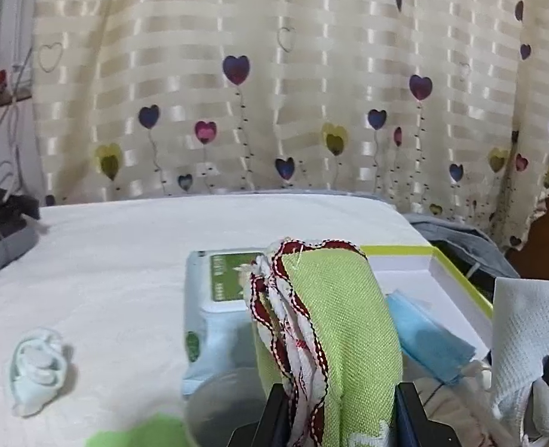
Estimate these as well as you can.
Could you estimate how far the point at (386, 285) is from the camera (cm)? Depth: 39.1 centimetres.
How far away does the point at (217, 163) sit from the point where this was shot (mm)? Close to 777 millimetres.
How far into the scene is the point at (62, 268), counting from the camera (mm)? Estimated at 402 millimetres.
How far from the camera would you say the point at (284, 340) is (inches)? That's 4.4 inches.
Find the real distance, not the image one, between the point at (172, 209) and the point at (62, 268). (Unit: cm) Roughly 19.3 centimetres in a straight line.
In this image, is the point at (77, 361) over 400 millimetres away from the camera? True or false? false
